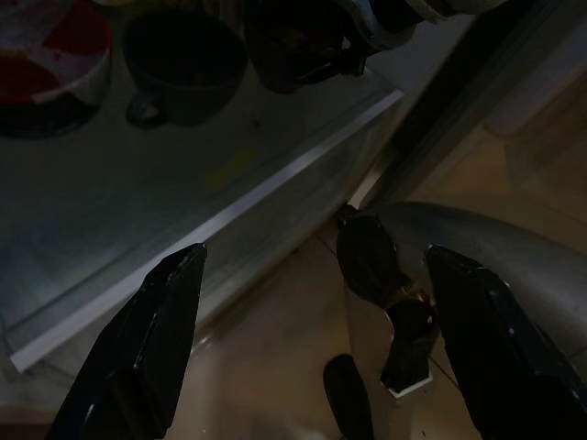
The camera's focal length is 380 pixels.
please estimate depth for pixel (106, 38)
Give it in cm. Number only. 33
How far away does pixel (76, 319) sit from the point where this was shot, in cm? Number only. 28
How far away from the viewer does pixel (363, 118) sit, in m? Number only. 0.48
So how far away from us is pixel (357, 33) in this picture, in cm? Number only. 24
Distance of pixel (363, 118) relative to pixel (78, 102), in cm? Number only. 32
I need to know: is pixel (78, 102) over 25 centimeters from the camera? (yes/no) yes
